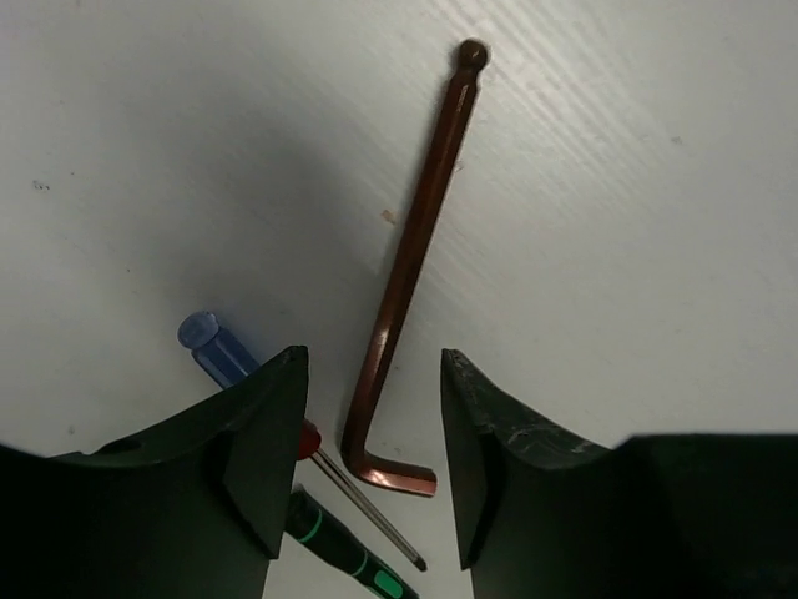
the brown hex key located at <418, 236> left-right relation to gripper:
right
the brown hex key located at <418, 236> offset from the jaw tips along pointing direction:
47 millimetres
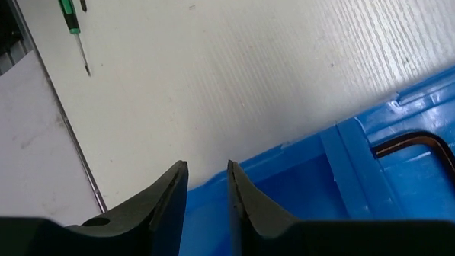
the dark brown hex key located at <426, 142> left-right relation to gripper:
right
the dark brown hex key located at <426, 142> offset from the jaw tips along pointing direction:
56 millimetres
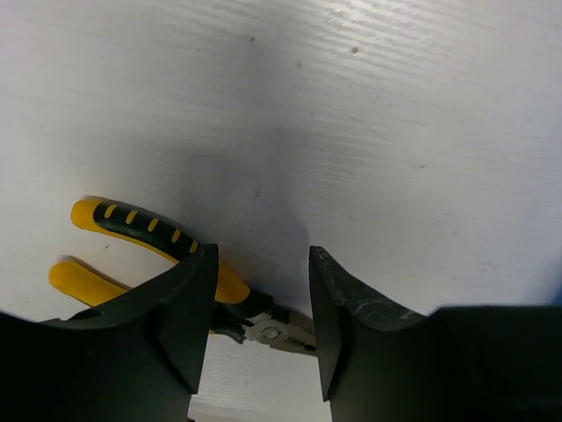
the yellow handles located at <140, 230> left-right relation to gripper:
left
